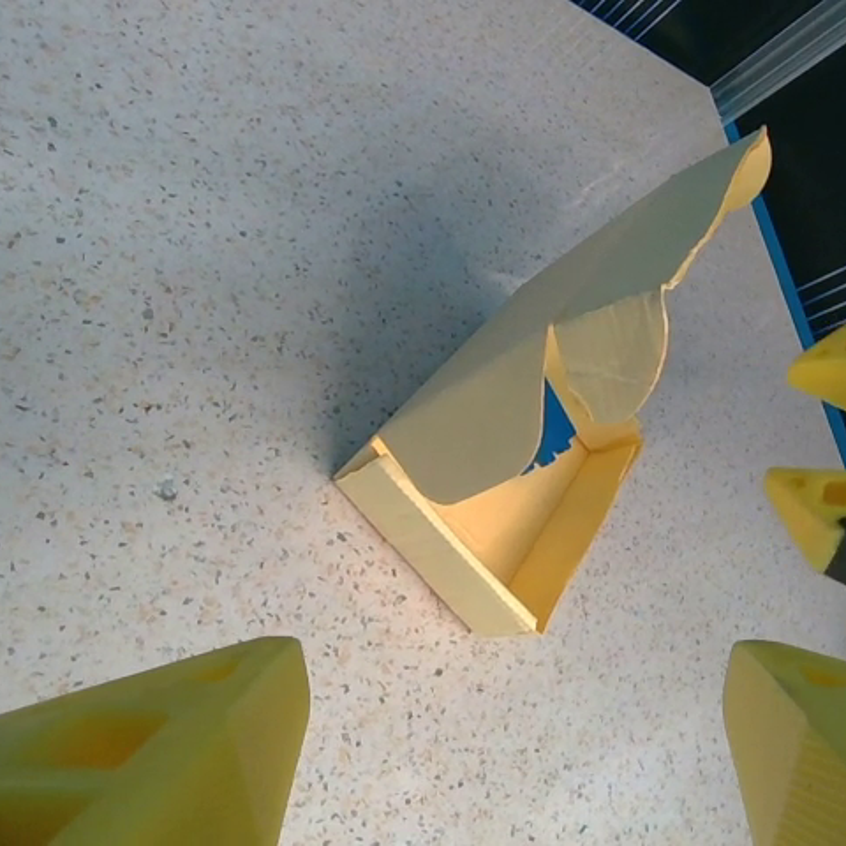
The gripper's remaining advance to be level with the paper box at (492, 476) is 12.6 cm.
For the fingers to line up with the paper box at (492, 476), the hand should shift 0.8 cm left.
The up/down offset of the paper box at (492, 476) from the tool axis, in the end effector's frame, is 4.6 cm down.
